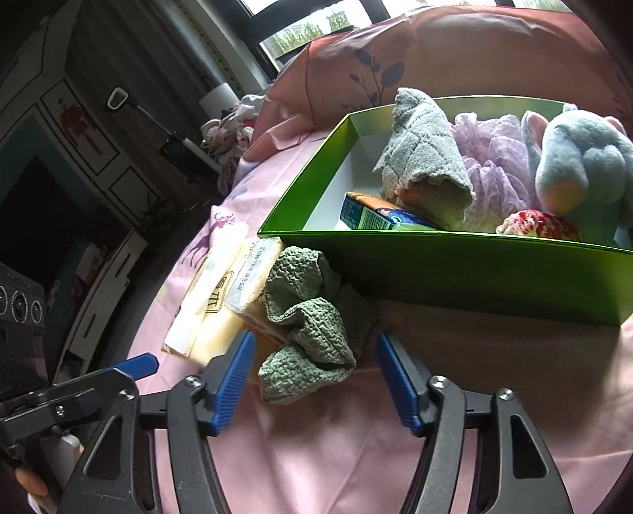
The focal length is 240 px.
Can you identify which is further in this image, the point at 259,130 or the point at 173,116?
the point at 173,116

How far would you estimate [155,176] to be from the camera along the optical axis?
1.790 m

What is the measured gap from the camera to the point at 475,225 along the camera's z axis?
0.120 metres

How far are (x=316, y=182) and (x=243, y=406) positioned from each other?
203mm

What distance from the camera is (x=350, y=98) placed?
0.425 m

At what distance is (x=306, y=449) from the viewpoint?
0.123 metres

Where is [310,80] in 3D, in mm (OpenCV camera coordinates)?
(-10, -429, 426)

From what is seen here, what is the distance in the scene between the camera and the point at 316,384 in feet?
0.374

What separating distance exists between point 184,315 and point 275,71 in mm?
1390

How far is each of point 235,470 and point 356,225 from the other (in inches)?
7.92

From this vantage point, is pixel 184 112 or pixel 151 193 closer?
pixel 184 112

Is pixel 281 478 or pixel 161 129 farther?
pixel 161 129

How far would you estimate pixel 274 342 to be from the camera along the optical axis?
0.565 feet

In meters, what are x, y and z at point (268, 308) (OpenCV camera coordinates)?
(-0.025, 0.020, 0.130)

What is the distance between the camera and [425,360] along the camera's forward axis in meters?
0.130

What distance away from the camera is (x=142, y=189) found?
180.3cm

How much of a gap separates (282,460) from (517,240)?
178mm

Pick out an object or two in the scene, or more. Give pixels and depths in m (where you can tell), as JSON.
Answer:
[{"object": "blue plush elephant", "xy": [586, 166]}, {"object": "crumpled green knitted cloth", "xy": [313, 336], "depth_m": 0.113}, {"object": "grey quilted cloth", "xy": [427, 158], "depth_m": 0.123}, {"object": "green box", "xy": [435, 273], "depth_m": 0.119}, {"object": "small tissue pack", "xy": [253, 273], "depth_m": 0.142}, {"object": "blue packet", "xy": [376, 216], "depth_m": 0.139}]
